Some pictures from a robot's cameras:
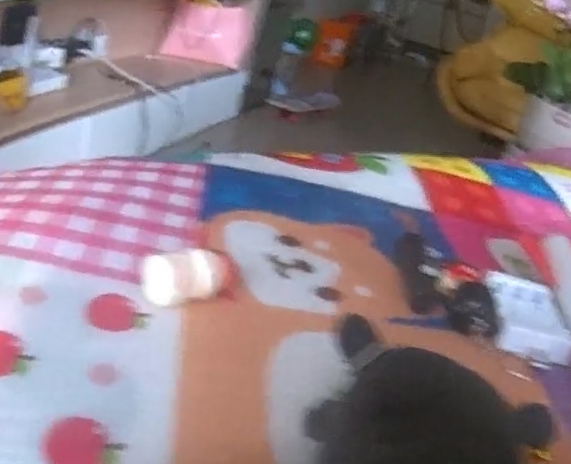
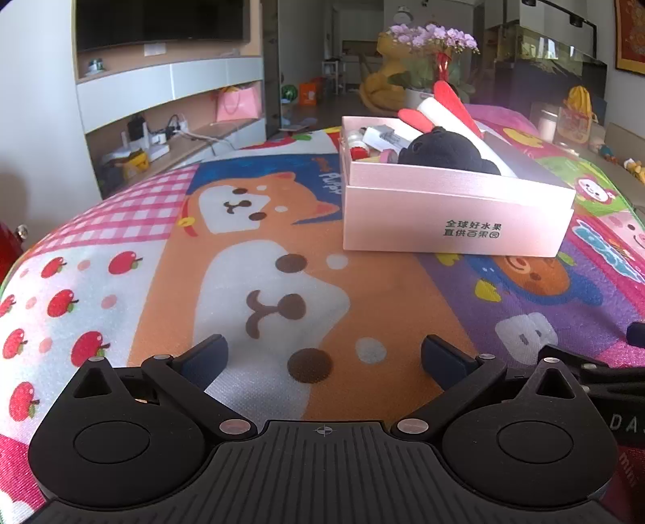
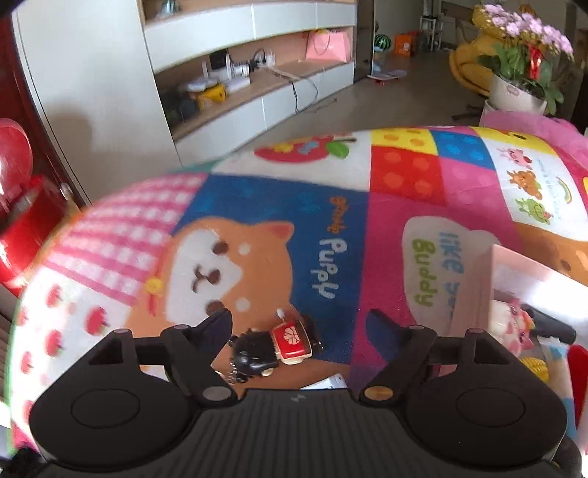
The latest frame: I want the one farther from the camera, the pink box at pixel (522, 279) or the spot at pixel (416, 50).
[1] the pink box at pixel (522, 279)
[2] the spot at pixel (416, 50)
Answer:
2
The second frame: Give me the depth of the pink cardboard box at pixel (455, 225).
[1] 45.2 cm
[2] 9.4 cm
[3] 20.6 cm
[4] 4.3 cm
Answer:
3
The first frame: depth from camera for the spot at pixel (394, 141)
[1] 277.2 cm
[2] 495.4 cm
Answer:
1
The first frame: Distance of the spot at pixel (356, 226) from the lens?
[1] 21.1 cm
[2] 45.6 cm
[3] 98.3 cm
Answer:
2
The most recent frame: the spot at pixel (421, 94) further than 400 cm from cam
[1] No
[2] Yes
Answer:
1
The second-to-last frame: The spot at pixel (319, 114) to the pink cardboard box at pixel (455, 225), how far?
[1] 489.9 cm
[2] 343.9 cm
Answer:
2
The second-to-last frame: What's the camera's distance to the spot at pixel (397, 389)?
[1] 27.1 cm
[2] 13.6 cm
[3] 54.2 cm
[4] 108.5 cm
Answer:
2
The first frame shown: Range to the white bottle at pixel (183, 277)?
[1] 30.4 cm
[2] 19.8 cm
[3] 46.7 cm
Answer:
1
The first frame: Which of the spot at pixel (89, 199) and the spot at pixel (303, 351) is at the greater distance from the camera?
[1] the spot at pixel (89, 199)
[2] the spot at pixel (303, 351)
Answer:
1
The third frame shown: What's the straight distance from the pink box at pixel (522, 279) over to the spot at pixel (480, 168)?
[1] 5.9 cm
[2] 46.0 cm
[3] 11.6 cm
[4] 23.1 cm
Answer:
4
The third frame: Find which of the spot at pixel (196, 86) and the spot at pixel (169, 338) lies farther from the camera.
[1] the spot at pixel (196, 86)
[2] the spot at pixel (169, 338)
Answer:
1
